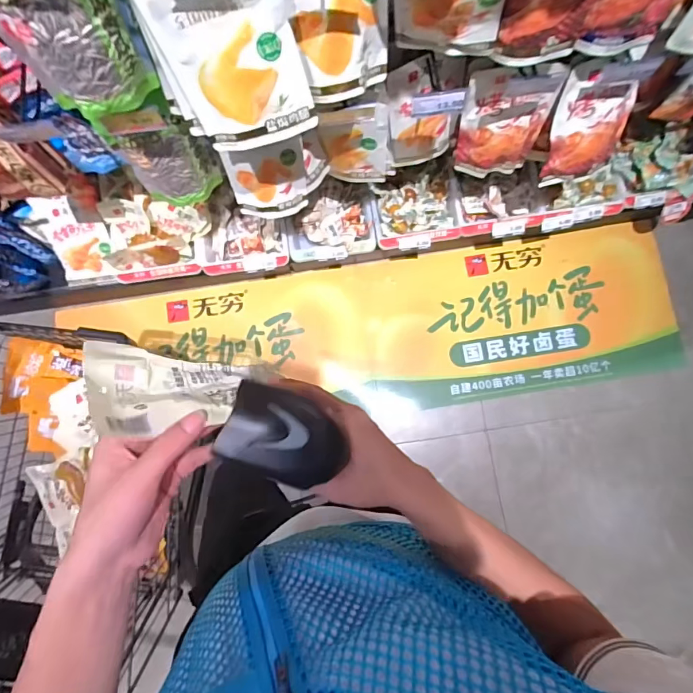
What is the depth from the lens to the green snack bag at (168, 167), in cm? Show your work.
Edges: (117, 155), (217, 155)
Physical size across the view ≈ 19.6 cm
Size in the image = 217 − 117 = 100 px
Focal length ≈ 430 px
Distance = focal length × physical size / size in the image = 430 × 19.6 / 100 = 84.3 cm
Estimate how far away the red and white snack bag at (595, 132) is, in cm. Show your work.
Edges: (591, 64), (542, 187)
Physical size across the view ≈ 25.9 cm
Size in the image = √((591 − 542)² + (187 − 64)²) = 132 px
Distance = focal length × physical size / size in the image = 430 × 25.9 / 132 = 84.4 cm
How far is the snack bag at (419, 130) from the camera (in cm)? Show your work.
Edges: (412, 60), (426, 162)
Physical size across the view ≈ 20.8 cm
Size in the image = √((426 − 412)² + (162 − 60)²) = 103 px
Distance = focal length × physical size / size in the image = 430 × 20.8 / 103 = 86.8 cm
